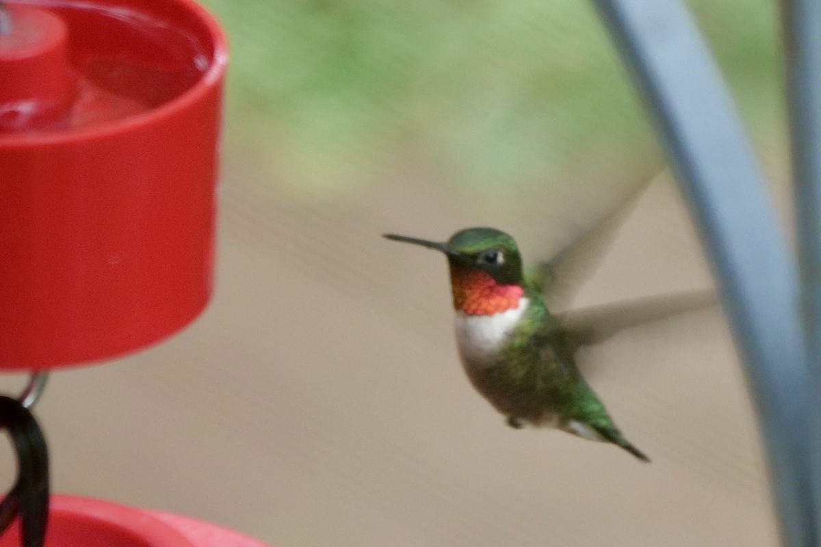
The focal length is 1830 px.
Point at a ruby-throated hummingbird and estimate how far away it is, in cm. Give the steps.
Location: (517, 338)
Endpoints: (451, 238), (640, 459)
Size in the image = √((640 - 451)² + (459 - 238)²) = 291 px
Actual size ≈ 7.2 cm
Distance = focal length · actual size / size in the image = 1830 · 7.2 / 291 = 45.3 cm
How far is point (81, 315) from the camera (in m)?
0.368
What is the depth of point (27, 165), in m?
0.349
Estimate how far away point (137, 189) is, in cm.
36.2
